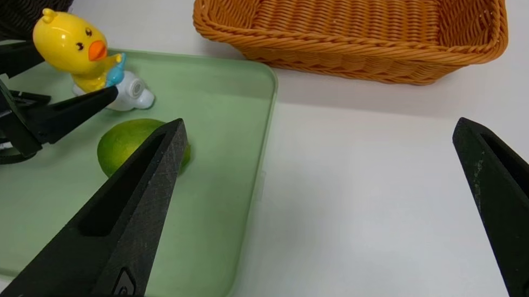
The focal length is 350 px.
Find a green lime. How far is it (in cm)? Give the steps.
Position in the image: (125, 136)
Endpoints: (99, 163), (144, 118)
Size in the image = √((144 − 99)² + (163 − 118)²) = 64 px
Physical size ≈ 5.7 cm
Depth = focal length × physical size ÷ size in the image = 350 × 5.7 ÷ 64 = 31.2 cm
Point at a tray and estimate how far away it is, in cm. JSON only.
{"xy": [0, 220], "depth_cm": 34.8}
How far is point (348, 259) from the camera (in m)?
0.315
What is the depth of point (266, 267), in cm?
31.6
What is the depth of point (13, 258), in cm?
33.0
